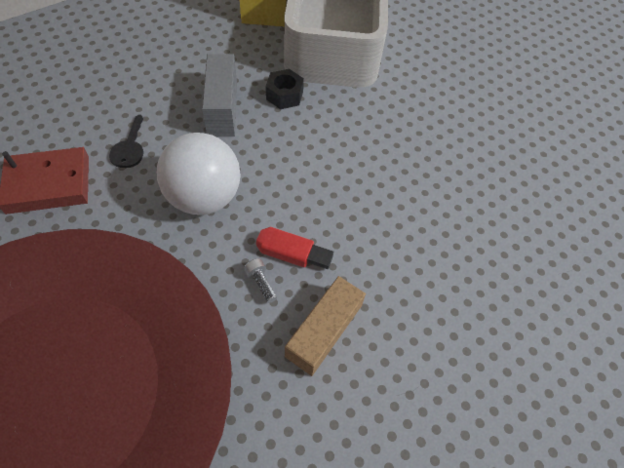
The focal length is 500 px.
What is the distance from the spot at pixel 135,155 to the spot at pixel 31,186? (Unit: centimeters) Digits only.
8.2
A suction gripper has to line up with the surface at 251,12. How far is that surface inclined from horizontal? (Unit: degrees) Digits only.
90
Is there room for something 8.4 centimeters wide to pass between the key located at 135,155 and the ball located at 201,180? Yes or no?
No
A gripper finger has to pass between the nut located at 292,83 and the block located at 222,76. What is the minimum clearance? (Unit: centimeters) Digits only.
2.8
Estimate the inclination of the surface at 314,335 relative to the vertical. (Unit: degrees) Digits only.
90
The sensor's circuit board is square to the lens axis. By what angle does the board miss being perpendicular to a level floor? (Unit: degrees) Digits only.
59
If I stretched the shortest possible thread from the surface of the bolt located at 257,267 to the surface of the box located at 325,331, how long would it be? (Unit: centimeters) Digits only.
2.9
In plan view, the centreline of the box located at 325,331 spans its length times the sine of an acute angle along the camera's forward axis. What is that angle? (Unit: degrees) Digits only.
55
